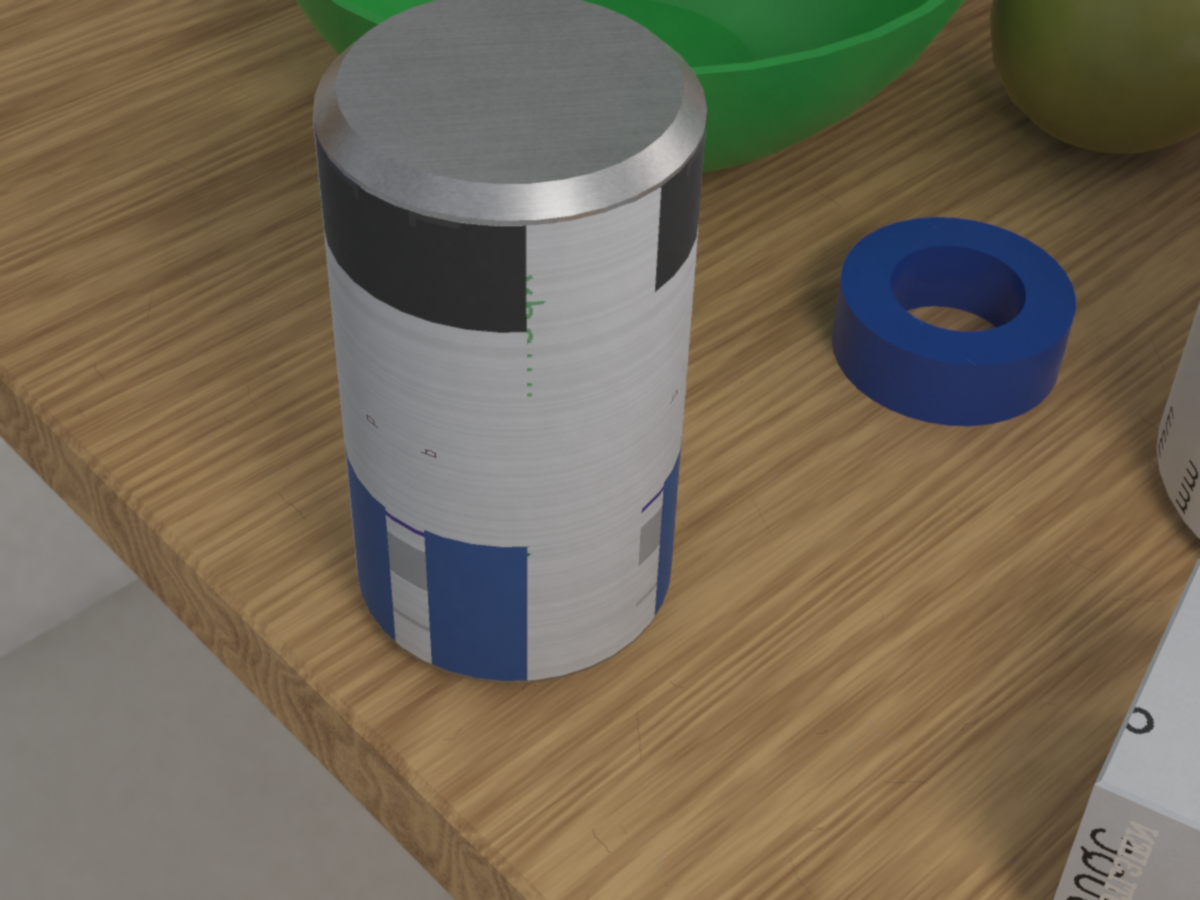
- which one is more distant the can at (511,324) or the spot at pixel (704,225)
- the spot at pixel (704,225)
- What distance separates the spot at pixel (466,839) from the spot at pixel (552,398)?
- 9.0cm
- From the camera's point of view, is the spot at pixel (1193,385) or the spot at pixel (530,143) farther away?
- the spot at pixel (1193,385)
- Estimate depth: the spot at pixel (1187,477).
- 39.7cm
- Along the viewing direction, how far away is the spot at pixel (466,839)?
- 34.7cm
- What's the range from the camera to the spot at pixel (552,398)?
- 31.4cm
- From this vantage point, how far off is the spot at pixel (202,574)?
- 39.2cm
- I want to know how far the can at (511,324) is from the spot at pixel (530,143).
- 2.9cm
